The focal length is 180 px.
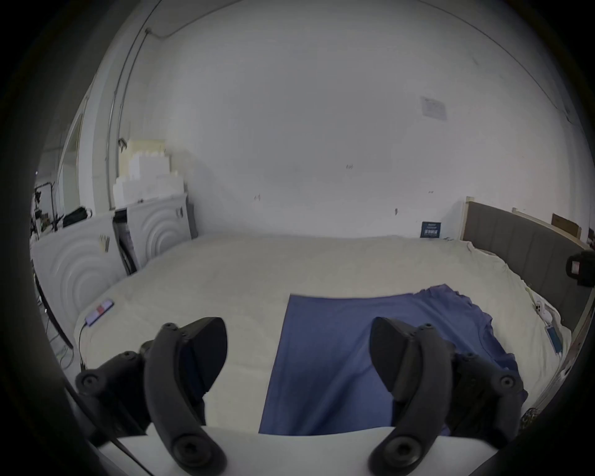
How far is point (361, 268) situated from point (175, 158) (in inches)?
67.92

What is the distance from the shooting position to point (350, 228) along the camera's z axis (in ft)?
3.878

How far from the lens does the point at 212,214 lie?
1347 mm

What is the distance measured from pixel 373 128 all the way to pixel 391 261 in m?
0.860

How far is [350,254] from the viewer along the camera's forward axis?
84.7 cm

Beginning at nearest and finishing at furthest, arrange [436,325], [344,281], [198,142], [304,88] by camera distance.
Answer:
[436,325] < [344,281] < [304,88] < [198,142]

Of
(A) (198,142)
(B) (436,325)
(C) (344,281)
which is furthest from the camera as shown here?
(A) (198,142)

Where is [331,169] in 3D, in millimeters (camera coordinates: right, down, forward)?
(222, -456, 1086)

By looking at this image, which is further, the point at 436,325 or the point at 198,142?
the point at 198,142

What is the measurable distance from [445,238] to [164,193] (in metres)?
2.094

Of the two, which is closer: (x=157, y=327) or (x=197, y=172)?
(x=157, y=327)

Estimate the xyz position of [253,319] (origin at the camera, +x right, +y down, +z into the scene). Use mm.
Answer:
(-126, 228, 454)

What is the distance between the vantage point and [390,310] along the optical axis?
0.450 meters

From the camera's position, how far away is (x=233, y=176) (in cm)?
121.7

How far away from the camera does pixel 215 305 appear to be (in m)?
0.503

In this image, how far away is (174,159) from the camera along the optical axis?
49.39 inches

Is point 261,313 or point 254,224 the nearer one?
point 261,313

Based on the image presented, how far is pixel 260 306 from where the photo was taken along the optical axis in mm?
508

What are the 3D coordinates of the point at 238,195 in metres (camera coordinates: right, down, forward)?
(-0.448, -0.330, 1.256)

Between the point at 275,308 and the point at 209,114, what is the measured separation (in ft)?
4.966

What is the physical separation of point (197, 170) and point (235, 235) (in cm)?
68.2

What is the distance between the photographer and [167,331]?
0.061 metres

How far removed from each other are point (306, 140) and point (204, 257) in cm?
95.6
